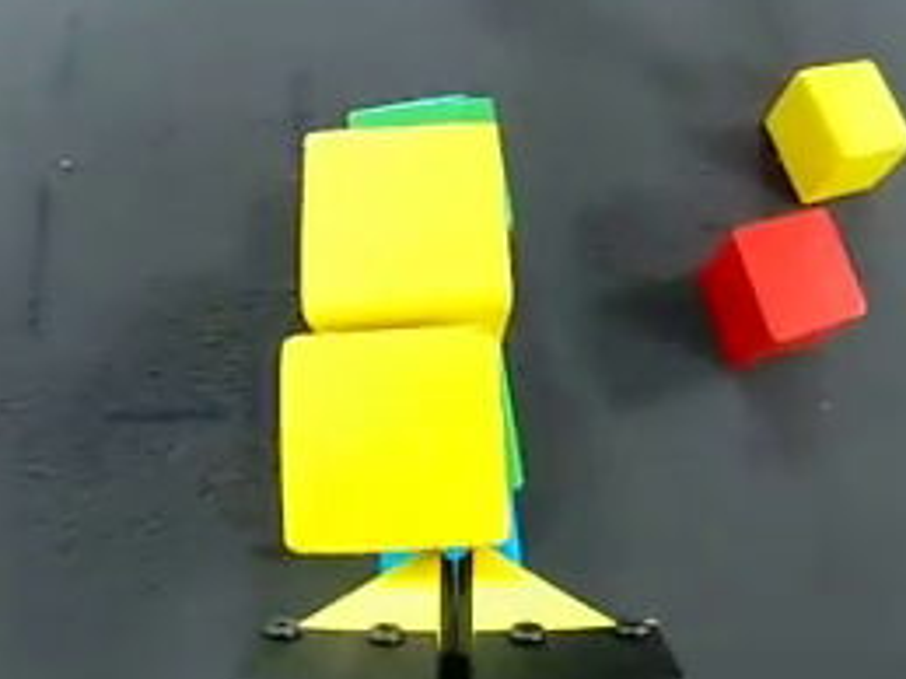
Were this image turned on its side clockwise, would the red cube seen at (781, 285) be shown above or below the yellow cube seen at (393, 418)?
=> below
If this photo were flipped left to right, would the red cube seen at (781, 285) appear to the right or left of the yellow cube seen at (393, 418)?
=> left
If a cord tied at the lens exactly reached the red cube seen at (781, 285), would it be too short for the yellow cube seen at (393, 418)?
=> no
Suppose a haze effect is added that grows stronger toward the bottom of the picture; which of the yellow cube seen at (393, 418) or the red cube seen at (781, 285) looks hazier?
=> the yellow cube
